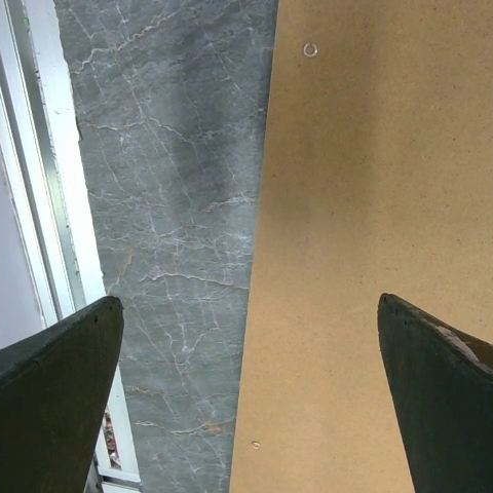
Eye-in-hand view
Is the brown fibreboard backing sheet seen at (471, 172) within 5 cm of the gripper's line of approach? no
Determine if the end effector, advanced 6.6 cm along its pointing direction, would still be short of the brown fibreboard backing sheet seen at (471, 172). no
